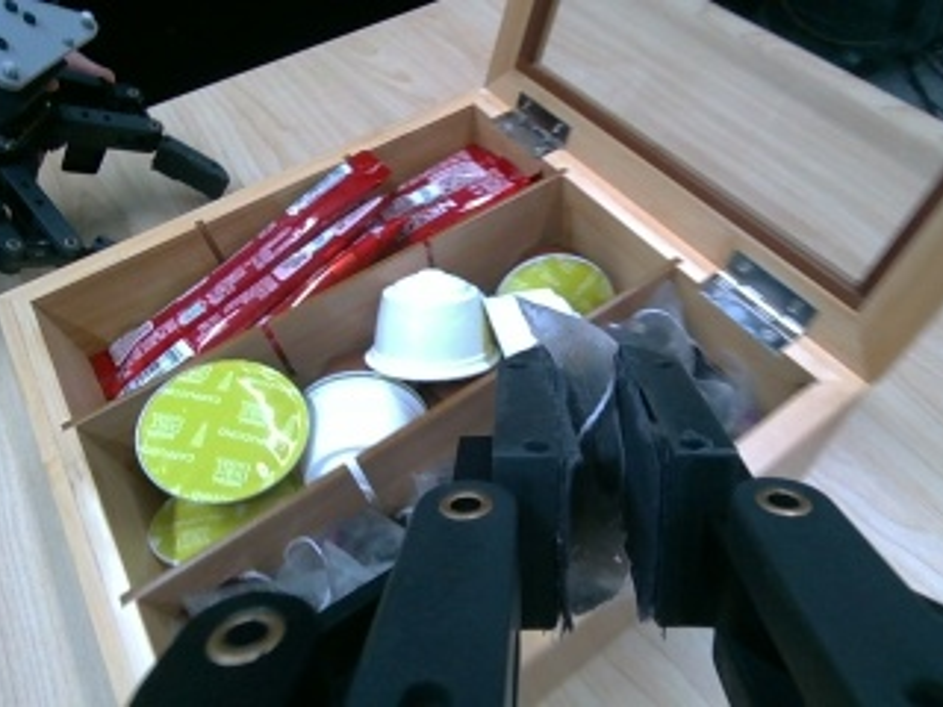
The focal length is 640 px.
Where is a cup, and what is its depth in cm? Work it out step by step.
Location: (431, 331)
Edges: (371, 344), (484, 312)
Span in pixels = √((484 - 371)² + (344 - 312)²) = 117 px
Physical span ≈ 4.5 cm
Distance from the camera = focal length · physical span / span in pixels = 640 · 4.5 / 117 = 24.6 cm
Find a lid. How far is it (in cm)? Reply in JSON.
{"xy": [797, 169], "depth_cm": 23.3}
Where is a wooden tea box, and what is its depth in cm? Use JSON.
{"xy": [752, 187], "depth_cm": 24.2}
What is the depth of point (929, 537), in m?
0.253
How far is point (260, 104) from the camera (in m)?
0.445
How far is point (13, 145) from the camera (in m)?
0.299
